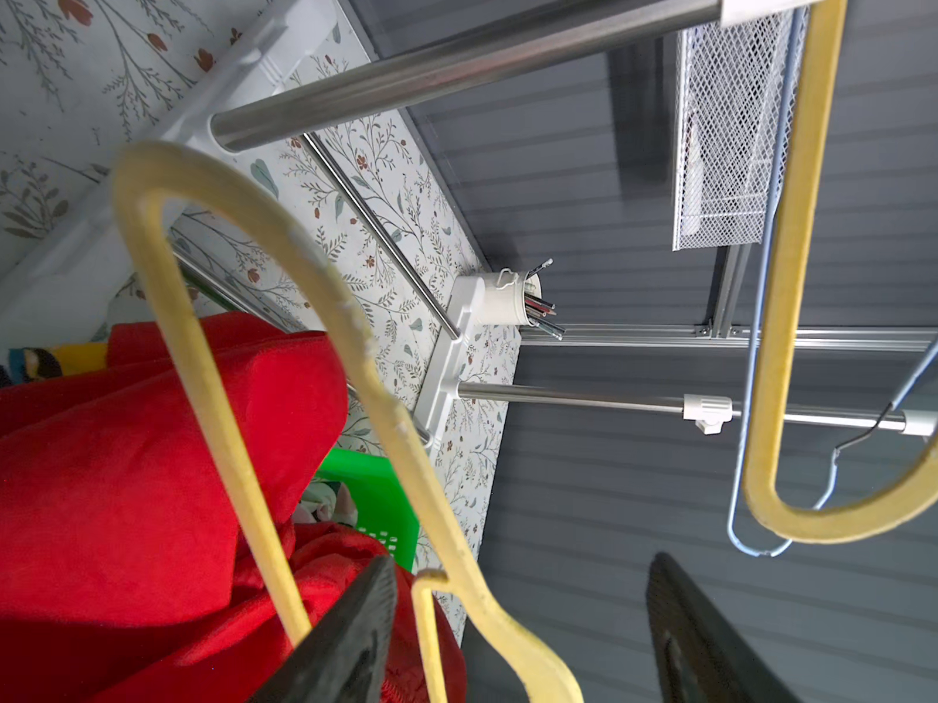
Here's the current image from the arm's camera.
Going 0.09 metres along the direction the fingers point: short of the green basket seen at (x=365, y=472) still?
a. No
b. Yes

b

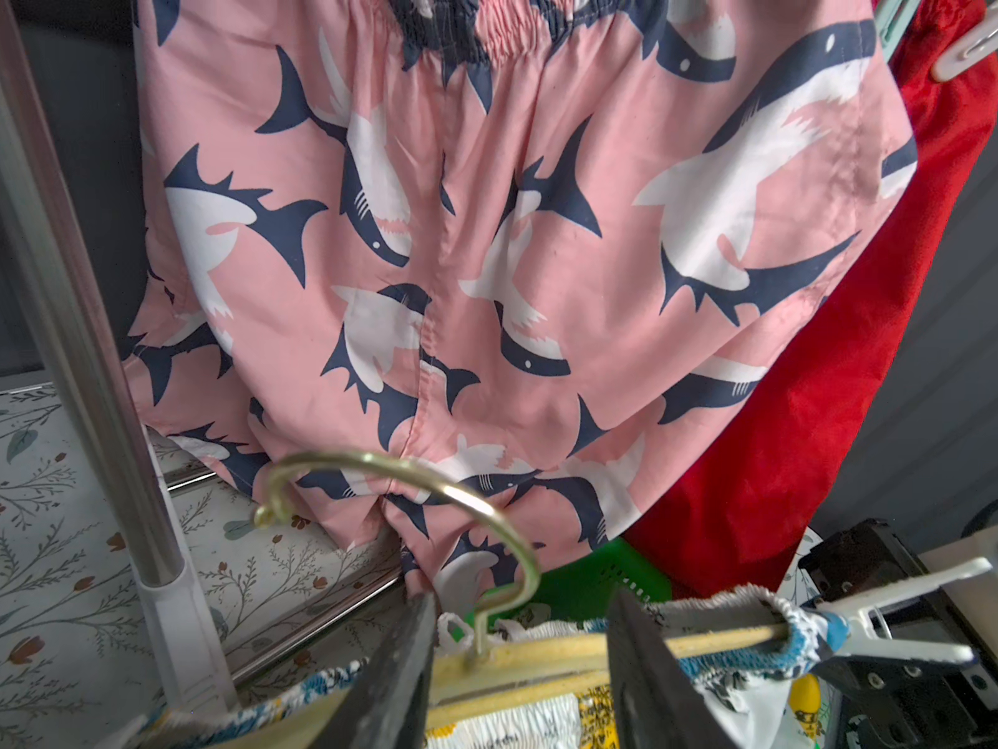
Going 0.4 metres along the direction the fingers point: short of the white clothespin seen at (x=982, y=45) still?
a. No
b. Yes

a

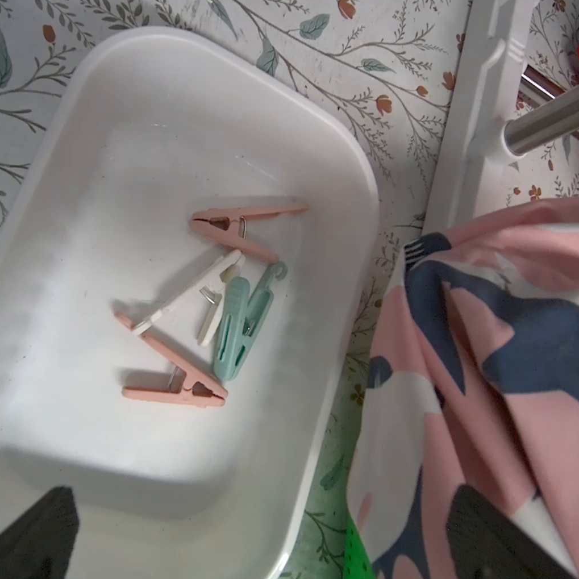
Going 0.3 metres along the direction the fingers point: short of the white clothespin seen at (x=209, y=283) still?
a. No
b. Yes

a

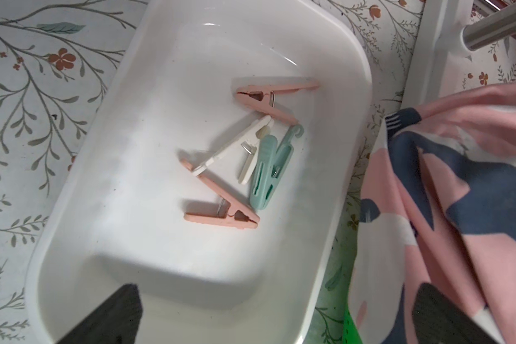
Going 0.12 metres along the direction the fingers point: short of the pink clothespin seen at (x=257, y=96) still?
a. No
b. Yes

b

